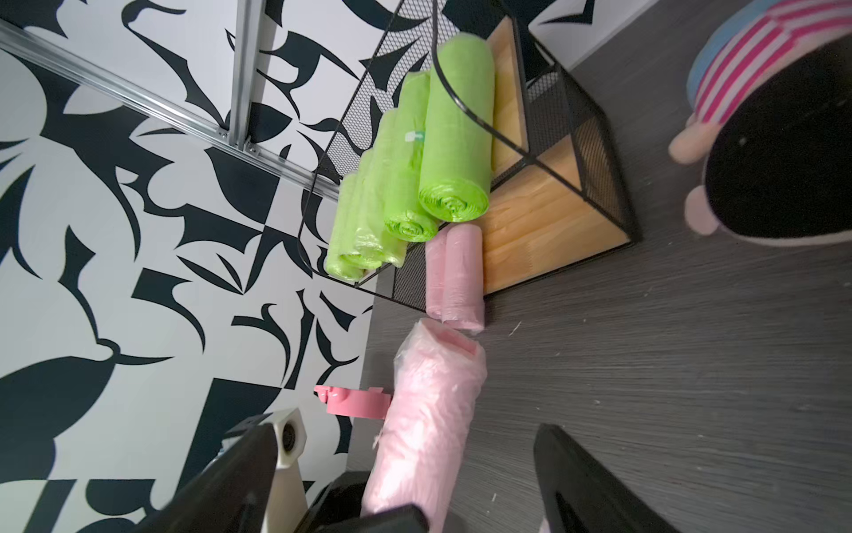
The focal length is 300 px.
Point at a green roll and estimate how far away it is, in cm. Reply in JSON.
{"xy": [457, 149], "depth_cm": 19.8}
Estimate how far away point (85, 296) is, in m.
0.524
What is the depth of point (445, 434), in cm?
18.6
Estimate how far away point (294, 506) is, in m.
0.218
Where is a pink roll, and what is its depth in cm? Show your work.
Position in the image: (439, 361)
Endpoints: (387, 414), (466, 437)
Apparent size = sqrt((466 - 387)^2 + (437 - 414)^2) = 82 px
True size ≈ 5.3 cm
Depth = focal length * true size / apparent size = 300 * 5.3 / 82 = 19.4 cm
